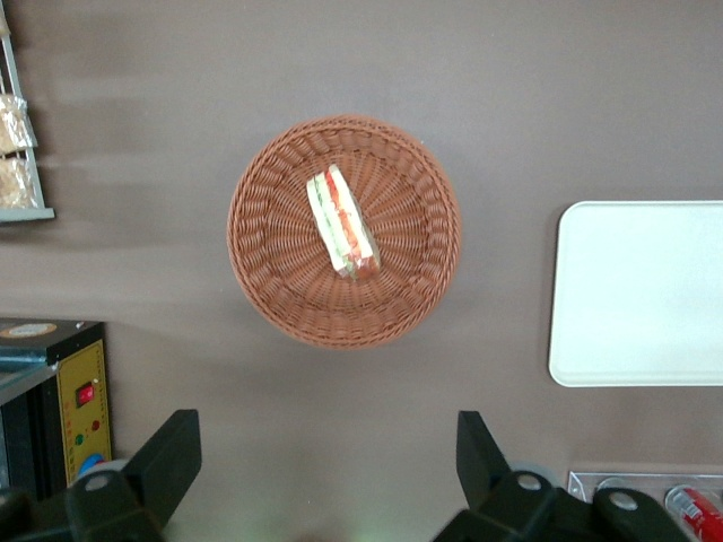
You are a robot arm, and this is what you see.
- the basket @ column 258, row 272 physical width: 0.291 meters
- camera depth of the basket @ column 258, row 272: 0.581 meters
